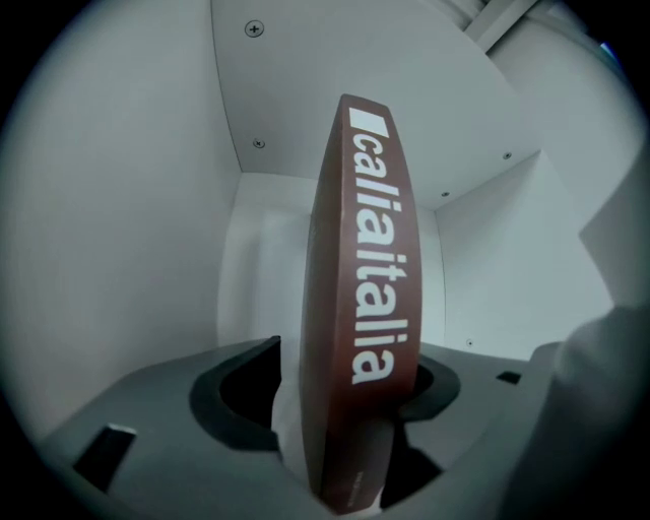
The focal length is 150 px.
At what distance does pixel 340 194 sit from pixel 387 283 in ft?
0.14

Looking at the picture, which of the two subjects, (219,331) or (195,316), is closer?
(195,316)

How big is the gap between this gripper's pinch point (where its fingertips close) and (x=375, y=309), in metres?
0.06

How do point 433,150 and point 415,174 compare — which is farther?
point 415,174

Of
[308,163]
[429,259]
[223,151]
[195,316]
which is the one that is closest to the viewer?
[195,316]

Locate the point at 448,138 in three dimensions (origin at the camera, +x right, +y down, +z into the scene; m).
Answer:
(0.145, -0.144, 0.123)

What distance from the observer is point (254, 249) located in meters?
0.19

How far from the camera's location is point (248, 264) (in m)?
0.18

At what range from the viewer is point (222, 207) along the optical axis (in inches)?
6.35

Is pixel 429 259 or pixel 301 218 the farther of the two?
pixel 429 259

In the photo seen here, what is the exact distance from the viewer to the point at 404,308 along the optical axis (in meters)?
0.06

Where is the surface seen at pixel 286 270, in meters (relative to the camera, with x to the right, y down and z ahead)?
(-0.050, 0.014, 0.194)

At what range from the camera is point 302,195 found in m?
0.21

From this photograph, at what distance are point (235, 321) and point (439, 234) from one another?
0.38 meters

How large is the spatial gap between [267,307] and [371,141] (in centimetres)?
19.5

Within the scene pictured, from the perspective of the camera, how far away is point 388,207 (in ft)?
0.21

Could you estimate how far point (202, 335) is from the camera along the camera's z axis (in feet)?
0.39

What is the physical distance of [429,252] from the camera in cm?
25.5

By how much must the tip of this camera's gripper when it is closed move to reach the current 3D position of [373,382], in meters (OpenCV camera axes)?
(0.011, -0.004, -0.059)

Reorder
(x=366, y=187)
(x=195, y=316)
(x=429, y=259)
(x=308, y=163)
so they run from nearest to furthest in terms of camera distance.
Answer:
(x=366, y=187) < (x=195, y=316) < (x=308, y=163) < (x=429, y=259)

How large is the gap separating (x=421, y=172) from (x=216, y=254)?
0.977 feet

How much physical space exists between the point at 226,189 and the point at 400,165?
19.2cm

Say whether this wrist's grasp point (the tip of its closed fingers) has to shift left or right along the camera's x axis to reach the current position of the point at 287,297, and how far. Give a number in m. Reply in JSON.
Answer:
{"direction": "left", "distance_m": 0.056}

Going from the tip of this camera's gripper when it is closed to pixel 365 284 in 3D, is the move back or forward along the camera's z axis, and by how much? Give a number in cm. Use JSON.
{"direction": "back", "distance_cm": 5.3}

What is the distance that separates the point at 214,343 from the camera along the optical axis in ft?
0.47

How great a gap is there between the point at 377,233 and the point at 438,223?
0.30 meters

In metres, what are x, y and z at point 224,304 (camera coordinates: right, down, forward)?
(-0.126, 0.055, 0.168)
